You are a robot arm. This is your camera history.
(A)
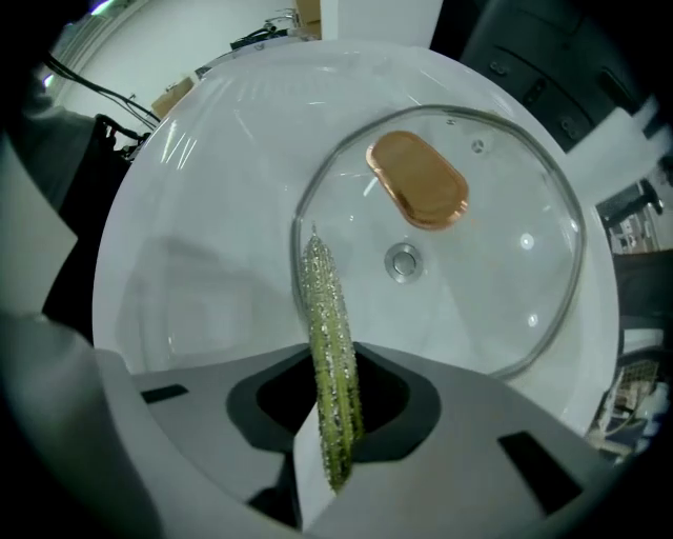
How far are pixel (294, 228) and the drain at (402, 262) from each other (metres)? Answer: 0.162
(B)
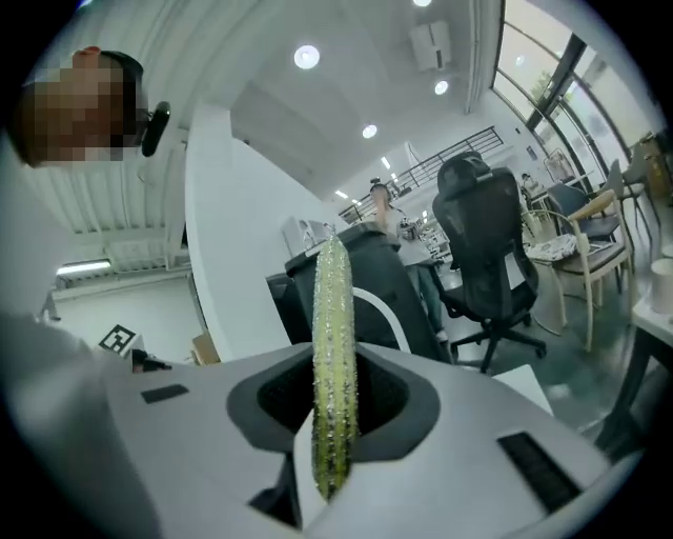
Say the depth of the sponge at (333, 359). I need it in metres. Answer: 0.074
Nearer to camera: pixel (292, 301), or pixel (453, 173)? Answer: pixel (453, 173)
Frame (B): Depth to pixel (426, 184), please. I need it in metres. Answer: 4.862
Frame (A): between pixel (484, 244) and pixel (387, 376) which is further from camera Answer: pixel (484, 244)
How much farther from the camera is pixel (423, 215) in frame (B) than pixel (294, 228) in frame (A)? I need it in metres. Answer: 4.961
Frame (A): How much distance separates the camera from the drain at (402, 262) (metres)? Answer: 0.224
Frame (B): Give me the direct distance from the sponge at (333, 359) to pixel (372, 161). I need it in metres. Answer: 6.809
